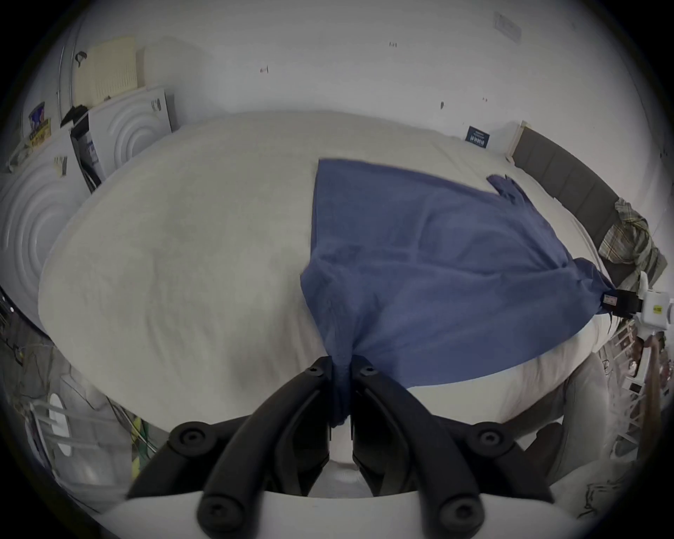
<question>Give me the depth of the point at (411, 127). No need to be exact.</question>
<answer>74 cm or so.</answer>
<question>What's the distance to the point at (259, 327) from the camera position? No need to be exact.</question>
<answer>Looks like 15 cm.</answer>
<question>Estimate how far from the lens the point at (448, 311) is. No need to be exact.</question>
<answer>Its depth is about 17 cm.</answer>
